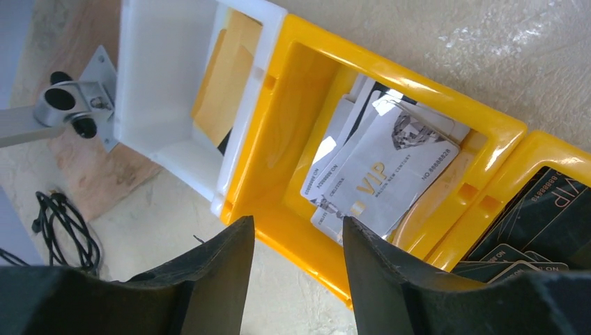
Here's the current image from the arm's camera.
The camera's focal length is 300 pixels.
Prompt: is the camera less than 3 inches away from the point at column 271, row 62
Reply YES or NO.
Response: NO.

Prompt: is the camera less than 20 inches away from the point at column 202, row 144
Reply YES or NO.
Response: YES.

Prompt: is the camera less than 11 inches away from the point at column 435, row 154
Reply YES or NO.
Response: YES.

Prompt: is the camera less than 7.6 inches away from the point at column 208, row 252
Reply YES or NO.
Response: YES.

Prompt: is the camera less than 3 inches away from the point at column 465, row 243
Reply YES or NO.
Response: NO.

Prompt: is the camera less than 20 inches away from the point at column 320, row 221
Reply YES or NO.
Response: YES.

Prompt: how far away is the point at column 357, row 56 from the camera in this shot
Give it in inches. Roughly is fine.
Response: 5

